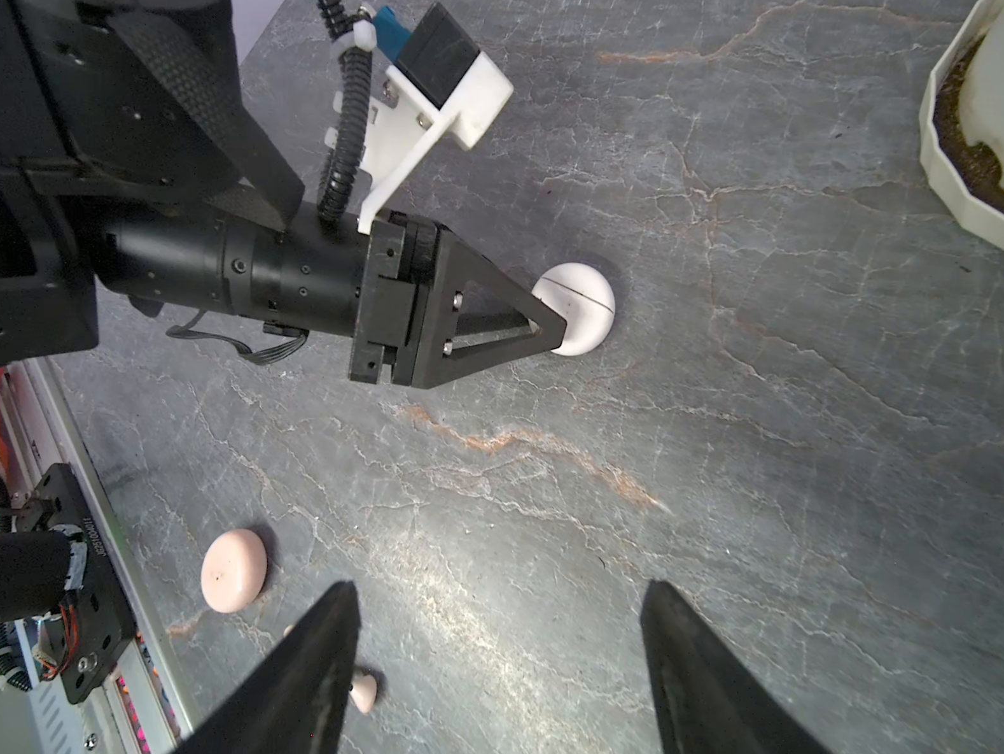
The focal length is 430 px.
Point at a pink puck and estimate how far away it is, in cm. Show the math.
Position in the image: (235, 562)
Edges: (202, 571), (265, 571)
Size in pixels = 265 - 202 = 63 px
Actual size ≈ 4.5 cm
Distance from the camera = focal length · actual size / size in pixels = 430 · 4.5 / 63 = 30.7 cm
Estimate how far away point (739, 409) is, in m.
0.22
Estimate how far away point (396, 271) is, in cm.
16.9
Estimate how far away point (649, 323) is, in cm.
24.3
